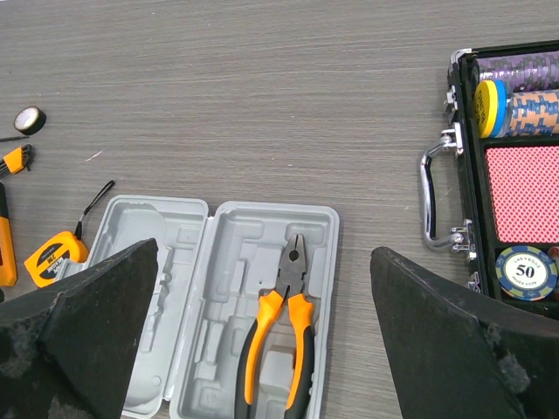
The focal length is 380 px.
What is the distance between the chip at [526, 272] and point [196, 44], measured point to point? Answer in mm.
470 mm.
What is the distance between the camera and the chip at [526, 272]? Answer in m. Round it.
0.28 m.
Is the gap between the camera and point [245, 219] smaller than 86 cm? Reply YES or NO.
YES.
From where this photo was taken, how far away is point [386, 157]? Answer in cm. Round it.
38 cm.
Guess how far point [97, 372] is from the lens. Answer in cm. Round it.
10 cm.
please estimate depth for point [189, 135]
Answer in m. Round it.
0.45 m.
